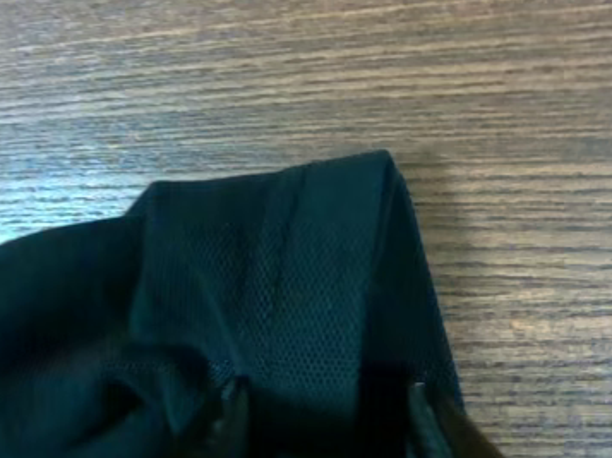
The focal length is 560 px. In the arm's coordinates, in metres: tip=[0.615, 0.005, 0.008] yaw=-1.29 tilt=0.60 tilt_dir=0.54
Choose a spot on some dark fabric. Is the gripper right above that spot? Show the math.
Dark fabric: pixel (4, 381)
Where the gripper would land: (338, 404)
Error right in the picture ≈ -0.074 m
Error up in the picture ≈ -0.001 m
Picture right, in the arm's axes = (cos(yaw), sin(yaw)) = (cos(-1.29), sin(-1.29)) = (0.277, -0.961)
Picture up, in the arm's axes = (-sin(yaw), cos(yaw)) = (0.961, 0.277)
Move = error right × picture right + error up × picture up = -0.074 × (0.277, -0.961) + (-0.001) × (0.961, 0.277) = (-0.021, 0.071) m
Target = tip + move = (0.615, 0.005) + (-0.021, 0.071) = (0.594, 0.076) m
Length of the move = √((-0.021)² + 0.071²) = 0.074 m
Lined up (within 0.02 m)? 0.074 ≥ 0.02, so no
